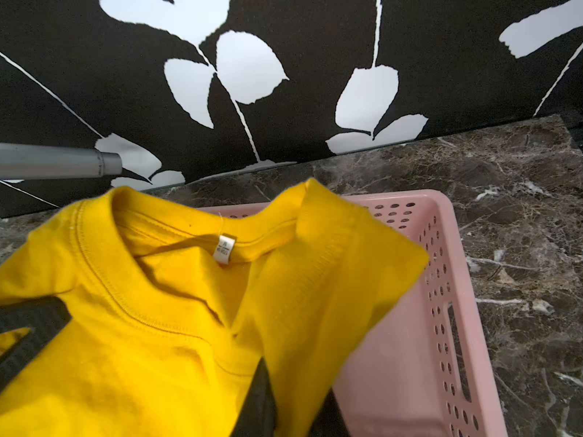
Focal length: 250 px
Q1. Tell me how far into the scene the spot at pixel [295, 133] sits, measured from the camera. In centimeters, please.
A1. 34.3 centimeters

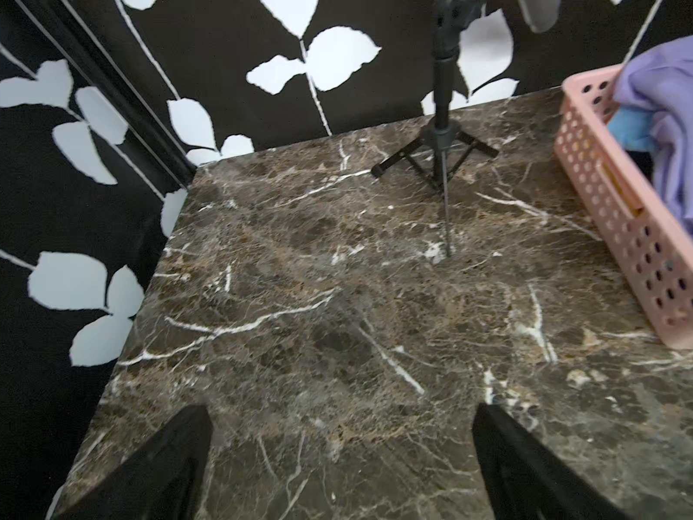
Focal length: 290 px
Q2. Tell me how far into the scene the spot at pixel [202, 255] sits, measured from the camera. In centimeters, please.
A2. 42.9 centimeters

